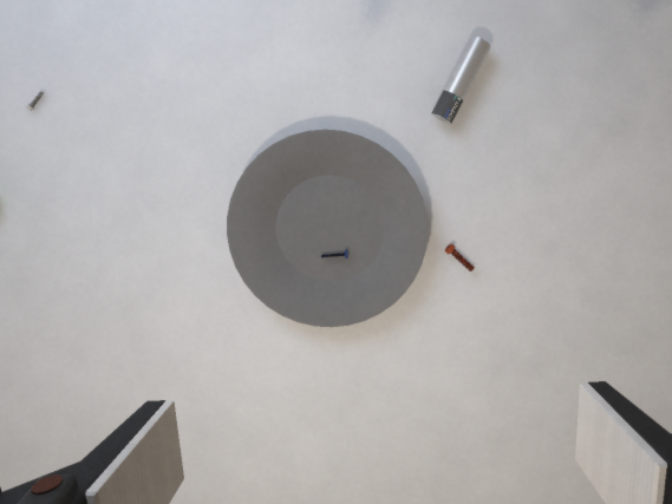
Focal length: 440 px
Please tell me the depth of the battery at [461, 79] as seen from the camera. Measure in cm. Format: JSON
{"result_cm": 32.9}
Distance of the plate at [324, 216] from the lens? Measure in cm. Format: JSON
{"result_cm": 37.2}
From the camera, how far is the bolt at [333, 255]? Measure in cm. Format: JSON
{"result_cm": 37.4}
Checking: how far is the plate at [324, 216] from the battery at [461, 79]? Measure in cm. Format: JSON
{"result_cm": 15.4}
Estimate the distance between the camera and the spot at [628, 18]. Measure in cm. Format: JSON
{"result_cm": 32.6}
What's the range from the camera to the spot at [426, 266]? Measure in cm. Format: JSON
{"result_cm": 37.9}
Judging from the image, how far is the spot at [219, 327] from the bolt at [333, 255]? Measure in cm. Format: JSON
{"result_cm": 12.2}
